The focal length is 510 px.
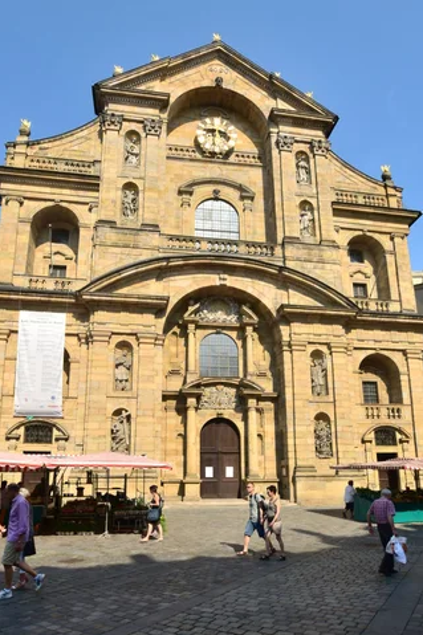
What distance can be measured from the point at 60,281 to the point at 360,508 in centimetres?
1684

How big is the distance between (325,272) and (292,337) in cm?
435

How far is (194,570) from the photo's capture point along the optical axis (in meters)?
10.0

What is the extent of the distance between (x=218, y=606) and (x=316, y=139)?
2831 cm

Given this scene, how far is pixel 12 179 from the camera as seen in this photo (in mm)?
26347

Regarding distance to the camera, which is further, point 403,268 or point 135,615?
point 403,268

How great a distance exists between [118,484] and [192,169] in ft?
59.0

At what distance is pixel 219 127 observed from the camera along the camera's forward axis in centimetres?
3084

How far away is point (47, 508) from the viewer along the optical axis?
15853mm

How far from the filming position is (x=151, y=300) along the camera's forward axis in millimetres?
24173

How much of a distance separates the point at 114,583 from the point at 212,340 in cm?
1849

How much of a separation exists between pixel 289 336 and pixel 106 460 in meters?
13.2

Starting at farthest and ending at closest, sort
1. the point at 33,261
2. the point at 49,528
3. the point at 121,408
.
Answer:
the point at 33,261
the point at 121,408
the point at 49,528

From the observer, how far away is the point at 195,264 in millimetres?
25865

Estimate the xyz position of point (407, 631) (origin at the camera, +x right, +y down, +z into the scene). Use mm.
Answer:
(2443, 3915, 6398)

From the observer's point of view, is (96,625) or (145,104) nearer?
(96,625)

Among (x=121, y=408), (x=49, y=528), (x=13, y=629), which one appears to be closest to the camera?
(x=13, y=629)

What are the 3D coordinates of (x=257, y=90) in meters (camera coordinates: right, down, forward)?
(2.81, -13.78, 31.39)

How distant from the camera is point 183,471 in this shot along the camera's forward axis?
80.1 ft

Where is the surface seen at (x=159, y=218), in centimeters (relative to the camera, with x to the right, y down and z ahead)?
(-272, -522, 2688)

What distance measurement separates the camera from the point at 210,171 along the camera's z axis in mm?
30106

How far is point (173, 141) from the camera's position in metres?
30.3

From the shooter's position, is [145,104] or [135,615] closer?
[135,615]
